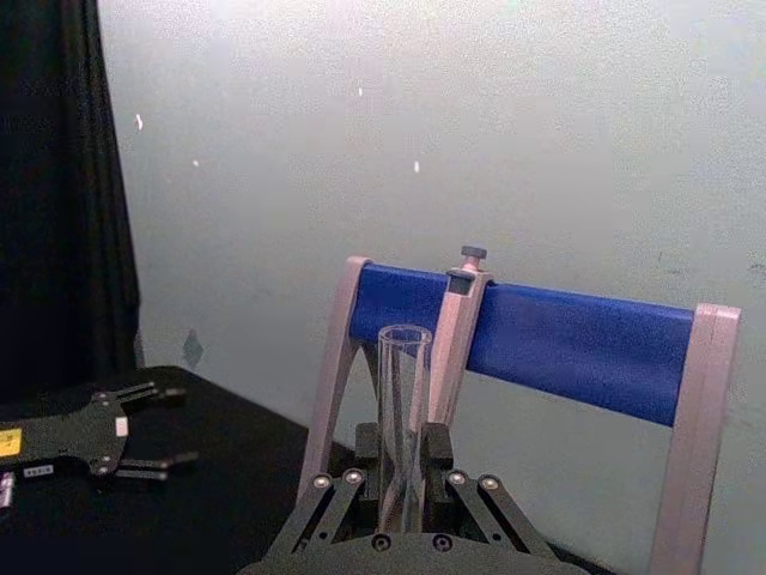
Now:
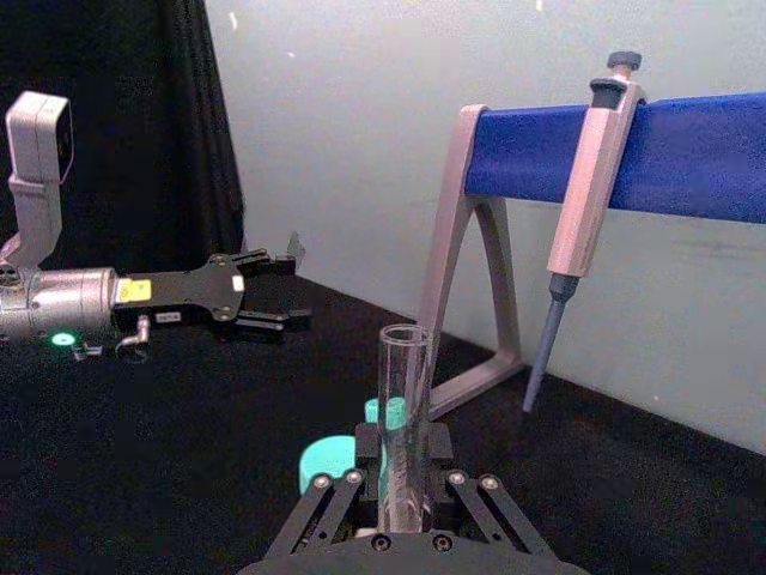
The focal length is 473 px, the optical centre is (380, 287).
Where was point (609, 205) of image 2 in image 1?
[467, 367]
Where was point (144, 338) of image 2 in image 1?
[7, 501]
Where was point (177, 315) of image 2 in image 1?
[50, 468]
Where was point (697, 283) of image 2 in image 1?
[549, 414]
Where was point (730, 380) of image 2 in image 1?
[580, 500]
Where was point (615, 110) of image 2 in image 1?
[467, 295]
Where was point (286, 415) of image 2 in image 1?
[168, 556]
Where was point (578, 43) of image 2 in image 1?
[449, 203]
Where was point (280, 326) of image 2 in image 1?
[164, 475]
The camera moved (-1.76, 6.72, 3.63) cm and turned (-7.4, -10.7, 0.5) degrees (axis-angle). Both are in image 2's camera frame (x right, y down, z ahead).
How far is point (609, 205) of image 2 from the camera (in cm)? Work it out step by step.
Match in image 1: (467, 367)
Lens distortion: small
With the camera's turn undone = (467, 367) rotated by (7.4, 10.7, -0.5) degrees = (561, 306)
Parallax in y = 306 - 205 = 101 px
Pixels from centre = 306 - 287 = 19 px
Depth = (focal length × move down - pixels from centre × move ahead) / parallax = (473 × 6.72 - 19 × 3.63) / 101 = (3178.56 - 68.97) / 101 = 3109.59 / 101 = 30.8 cm
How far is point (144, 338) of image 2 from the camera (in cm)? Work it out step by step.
Match in image 1: (7, 501)
Lens distortion: small
With the camera's turn undone = (7, 501) rotated by (7.4, 10.7, -0.5) degrees = (147, 414)
Parallax in y = 414 - 338 = 76 px
Pixels from centre = 414 - 287 = 127 px
Depth = (focal length × move down - pixels from centre × move ahead) / parallax = (473 × 6.72 - 127 × 3.63) / 76 = (3178.56 - 461.01) / 76 = 2717.55 / 76 = 35.8 cm
